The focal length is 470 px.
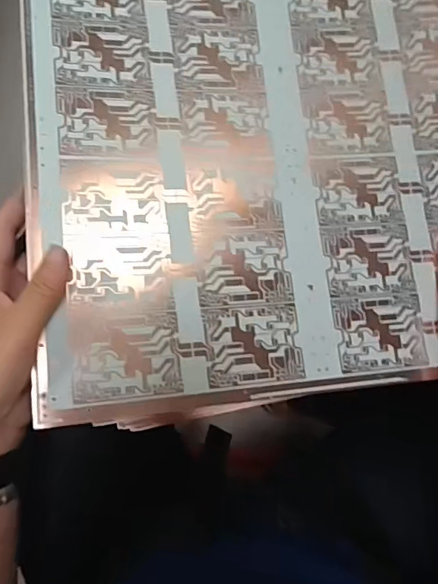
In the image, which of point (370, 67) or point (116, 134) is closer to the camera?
point (116, 134)

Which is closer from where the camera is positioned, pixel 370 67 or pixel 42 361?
pixel 42 361

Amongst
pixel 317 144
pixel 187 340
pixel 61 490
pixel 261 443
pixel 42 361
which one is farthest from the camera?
pixel 261 443

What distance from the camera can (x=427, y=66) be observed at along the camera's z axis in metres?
0.382

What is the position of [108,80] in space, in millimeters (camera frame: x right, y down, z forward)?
(-80, -150, 322)

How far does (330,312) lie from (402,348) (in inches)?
2.32

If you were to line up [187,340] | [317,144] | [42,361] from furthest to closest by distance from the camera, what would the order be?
[317,144]
[187,340]
[42,361]

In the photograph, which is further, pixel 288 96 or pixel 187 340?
pixel 288 96

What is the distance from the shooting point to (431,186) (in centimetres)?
37.2

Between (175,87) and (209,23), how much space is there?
62mm

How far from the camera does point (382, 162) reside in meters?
0.367

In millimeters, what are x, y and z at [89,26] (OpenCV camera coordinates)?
(-94, -191, 325)

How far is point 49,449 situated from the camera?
1.331 feet

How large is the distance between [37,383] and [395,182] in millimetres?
291

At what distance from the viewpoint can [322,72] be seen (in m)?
0.366

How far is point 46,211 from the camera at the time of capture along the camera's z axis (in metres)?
0.289

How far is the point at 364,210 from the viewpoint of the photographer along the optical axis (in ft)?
1.181

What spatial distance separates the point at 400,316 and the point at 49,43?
0.314 meters

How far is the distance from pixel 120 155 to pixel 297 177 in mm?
129

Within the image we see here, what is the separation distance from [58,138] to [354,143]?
8.51 inches

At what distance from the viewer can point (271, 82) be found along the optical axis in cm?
35.6

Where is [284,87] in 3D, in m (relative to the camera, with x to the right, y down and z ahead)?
(0.046, -0.155, 0.357)

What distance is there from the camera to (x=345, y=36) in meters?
0.372
